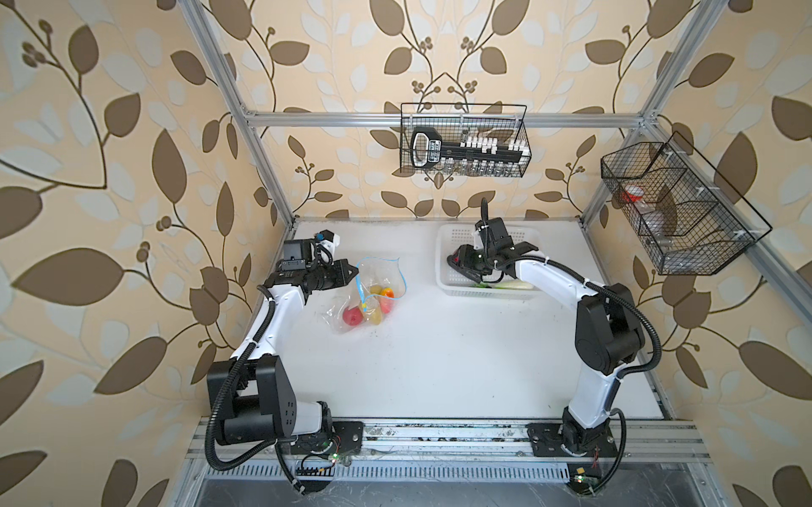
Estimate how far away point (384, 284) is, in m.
0.99
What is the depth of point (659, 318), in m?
0.88
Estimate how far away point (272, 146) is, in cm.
102.1
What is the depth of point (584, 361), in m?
0.54
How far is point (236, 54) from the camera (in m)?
0.82
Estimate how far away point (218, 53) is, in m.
0.81
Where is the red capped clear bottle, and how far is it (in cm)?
(633, 194), 82.1 cm
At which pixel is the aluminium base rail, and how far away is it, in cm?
(386, 449), 73.9 cm
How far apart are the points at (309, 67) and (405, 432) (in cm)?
98.3
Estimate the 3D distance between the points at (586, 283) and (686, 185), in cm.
48.2
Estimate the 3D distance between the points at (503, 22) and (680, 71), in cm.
48.8
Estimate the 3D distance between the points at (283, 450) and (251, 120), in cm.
90.1
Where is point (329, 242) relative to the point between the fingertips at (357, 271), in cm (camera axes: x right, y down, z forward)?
-5.3, -7.7, -7.8
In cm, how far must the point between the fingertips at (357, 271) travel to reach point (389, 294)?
13.9
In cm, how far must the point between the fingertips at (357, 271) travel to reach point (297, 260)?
21.4
